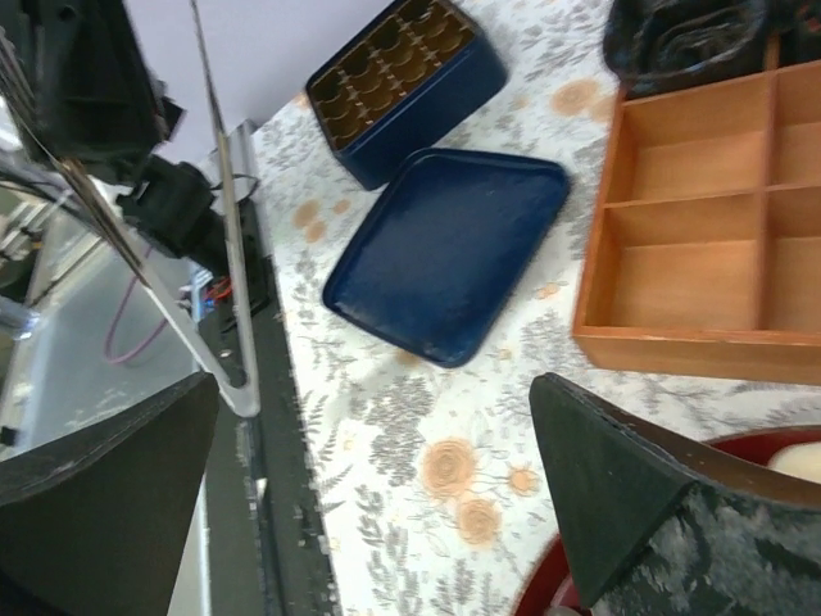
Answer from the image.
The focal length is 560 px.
Q: For the blue lid to reach the wooden box at <770, 234>, which depth direction relative to the camera is needed: farther or closer?
A: Closer.
Q: Determine whether the wooden box at <770, 234> must move left or right to become horizontally centred in the image.
A: Left.
Q: Which side should the gripper move toward to decrease its distance from the blue lid?
A: Right.
